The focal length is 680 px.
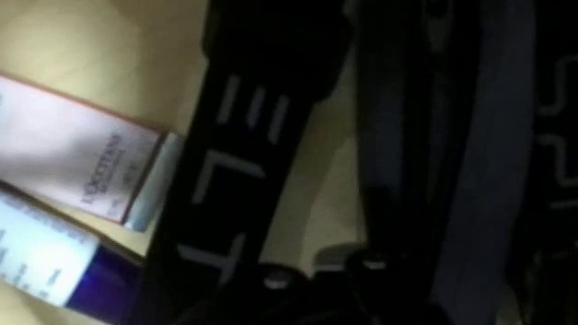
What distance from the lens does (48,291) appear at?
167mm

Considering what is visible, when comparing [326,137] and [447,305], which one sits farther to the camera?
[326,137]

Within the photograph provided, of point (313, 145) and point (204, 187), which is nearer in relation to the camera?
point (204, 187)

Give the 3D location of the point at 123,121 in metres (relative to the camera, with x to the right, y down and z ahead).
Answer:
(-0.039, -0.010, 0.164)

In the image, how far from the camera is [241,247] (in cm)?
14.4

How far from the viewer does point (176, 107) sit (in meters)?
0.167

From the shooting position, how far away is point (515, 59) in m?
0.140

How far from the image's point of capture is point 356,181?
6.89 inches

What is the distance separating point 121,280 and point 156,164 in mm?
30

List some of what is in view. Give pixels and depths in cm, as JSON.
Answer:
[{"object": "black ribbon", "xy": [233, 148], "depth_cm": 14.0}]

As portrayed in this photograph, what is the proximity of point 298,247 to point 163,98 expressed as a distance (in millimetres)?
53

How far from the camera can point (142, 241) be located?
0.177m

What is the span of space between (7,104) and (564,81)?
0.406 ft

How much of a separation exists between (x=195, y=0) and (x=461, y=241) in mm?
82

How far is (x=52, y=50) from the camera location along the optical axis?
0.161 meters

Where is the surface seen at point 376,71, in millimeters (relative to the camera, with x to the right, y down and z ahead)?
(20, -21, 153)

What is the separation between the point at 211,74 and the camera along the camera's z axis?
13.7 cm

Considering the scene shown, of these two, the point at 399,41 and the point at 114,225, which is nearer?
the point at 399,41
